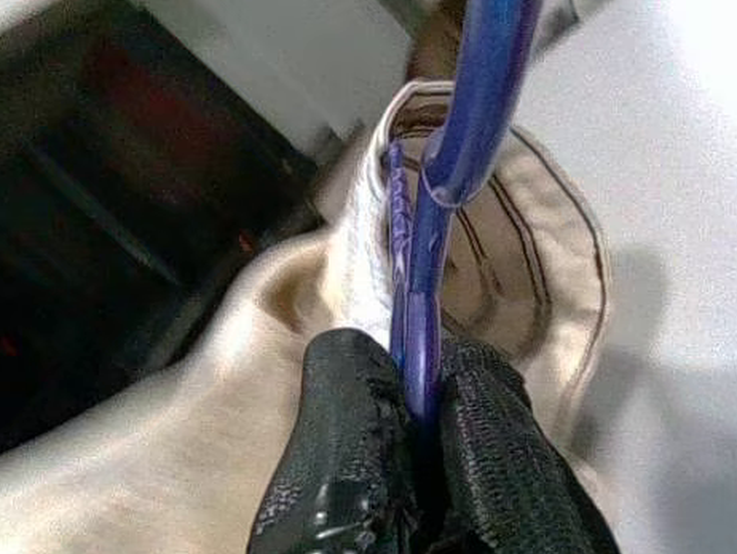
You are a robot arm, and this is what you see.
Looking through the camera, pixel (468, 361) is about 82 millimetres away.
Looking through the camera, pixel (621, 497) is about 212 millimetres away.
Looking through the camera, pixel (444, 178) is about 76 millimetres away.
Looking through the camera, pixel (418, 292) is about 89 millimetres away.
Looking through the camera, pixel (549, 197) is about 234 millimetres away.
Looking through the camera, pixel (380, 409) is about 69 millimetres away.
